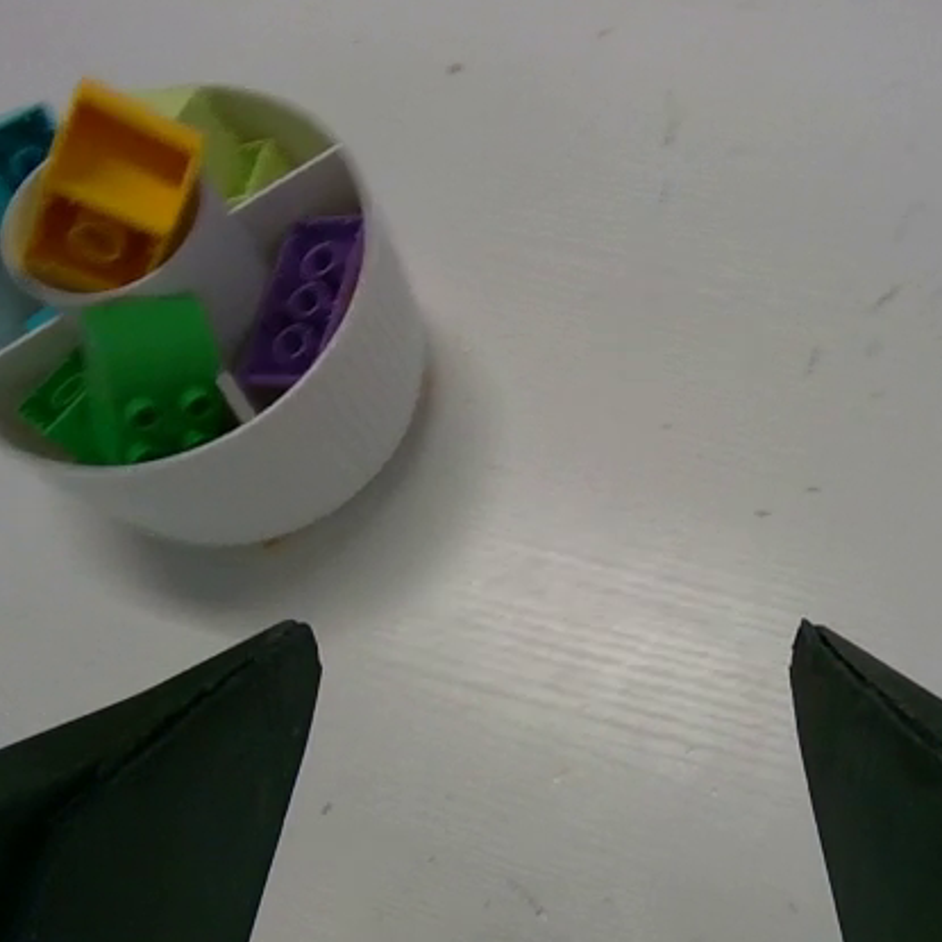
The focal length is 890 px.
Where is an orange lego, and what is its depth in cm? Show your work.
Position in the image: (119, 180)
Endpoints: (73, 289), (153, 109)
Size in the image = sqrt((153 - 73)^2 + (289 - 109)^2) = 197 px
Actual size: about 5.6 cm
Depth = focal length * actual size / size in the image = 890 * 5.6 / 197 = 25.3 cm
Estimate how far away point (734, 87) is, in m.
0.408
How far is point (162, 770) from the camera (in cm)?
9.7
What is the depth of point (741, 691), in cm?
31.7
